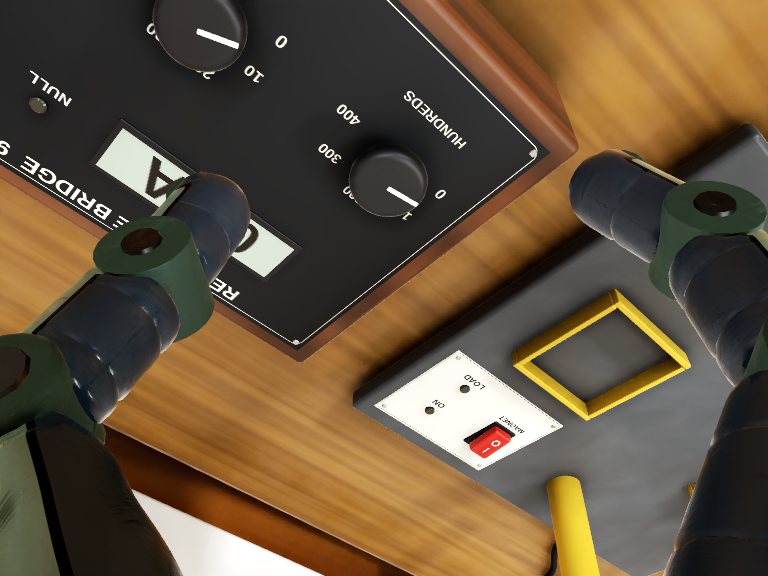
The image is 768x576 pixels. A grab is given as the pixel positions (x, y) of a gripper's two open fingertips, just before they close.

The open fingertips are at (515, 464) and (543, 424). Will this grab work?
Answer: No

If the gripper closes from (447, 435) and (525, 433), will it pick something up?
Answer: No

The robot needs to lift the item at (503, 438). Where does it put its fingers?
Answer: [[472, 426], [506, 449]]

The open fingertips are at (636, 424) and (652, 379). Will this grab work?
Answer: No

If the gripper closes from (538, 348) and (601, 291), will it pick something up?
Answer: No

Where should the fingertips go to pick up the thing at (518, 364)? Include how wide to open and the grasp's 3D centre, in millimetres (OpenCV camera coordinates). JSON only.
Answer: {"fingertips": [[548, 314], [584, 330]], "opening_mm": 27, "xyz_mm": [111, 21, 402]}

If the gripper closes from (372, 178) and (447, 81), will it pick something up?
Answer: No

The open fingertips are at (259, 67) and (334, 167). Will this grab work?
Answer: No

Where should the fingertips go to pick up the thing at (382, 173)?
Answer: [[323, 161], [454, 168]]

